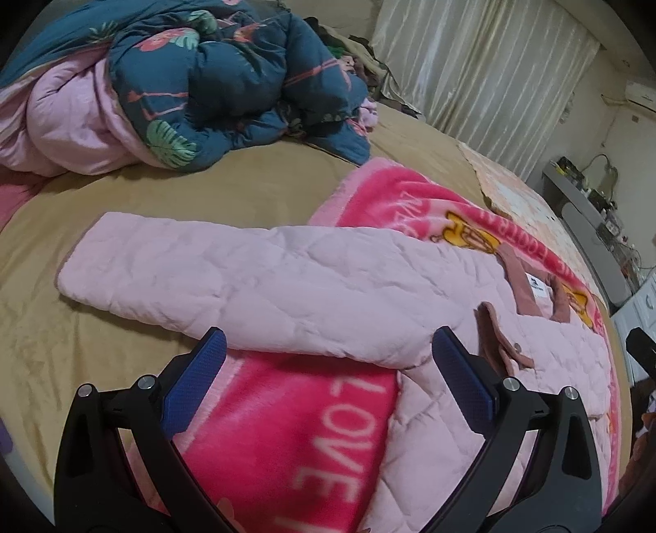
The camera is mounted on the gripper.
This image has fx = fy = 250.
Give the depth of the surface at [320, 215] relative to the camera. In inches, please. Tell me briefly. The camera is separated from the surface at [320, 215] by 15.1 in.
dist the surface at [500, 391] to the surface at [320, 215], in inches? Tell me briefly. Taking depth into account, the surface at [500, 391] and the surface at [320, 215] are 13.7 in apart.
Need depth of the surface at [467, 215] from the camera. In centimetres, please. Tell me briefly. The surface at [467, 215] has a depth from the camera of 49.7 cm.
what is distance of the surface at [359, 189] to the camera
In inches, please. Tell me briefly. Relative to the camera, the surface at [359, 189] sits at a depth of 16.8 in.
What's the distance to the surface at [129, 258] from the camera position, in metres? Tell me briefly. The camera is separated from the surface at [129, 258] by 0.217 m.
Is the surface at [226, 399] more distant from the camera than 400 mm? no
